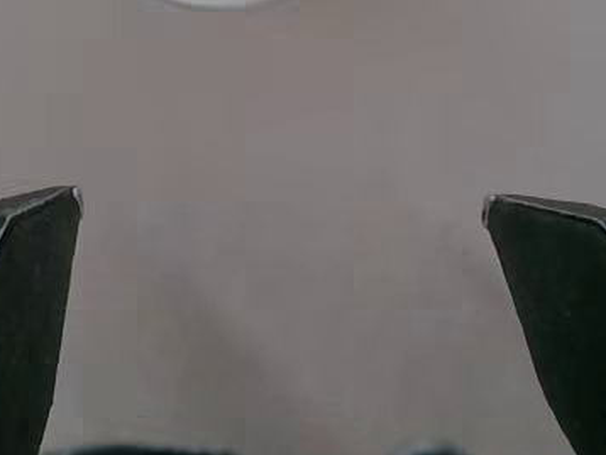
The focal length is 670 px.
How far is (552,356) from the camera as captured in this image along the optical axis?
0.089 meters

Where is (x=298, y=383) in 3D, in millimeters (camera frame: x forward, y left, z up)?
(128, 1, -29)

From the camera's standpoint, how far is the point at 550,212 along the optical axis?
0.289ft

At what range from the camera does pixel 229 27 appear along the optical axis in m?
0.189

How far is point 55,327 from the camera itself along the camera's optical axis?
0.083 metres

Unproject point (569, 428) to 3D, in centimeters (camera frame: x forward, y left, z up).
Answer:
(8.5, -3.2, -2.4)

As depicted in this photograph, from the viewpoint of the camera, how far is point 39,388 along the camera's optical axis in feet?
0.255

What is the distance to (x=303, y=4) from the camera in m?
0.194

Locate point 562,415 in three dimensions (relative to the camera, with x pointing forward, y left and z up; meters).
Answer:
(0.087, -0.032, -0.023)

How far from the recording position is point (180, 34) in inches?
7.34

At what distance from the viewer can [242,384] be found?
12.8 cm

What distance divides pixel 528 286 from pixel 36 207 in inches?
2.58

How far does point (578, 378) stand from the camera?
8.3 cm
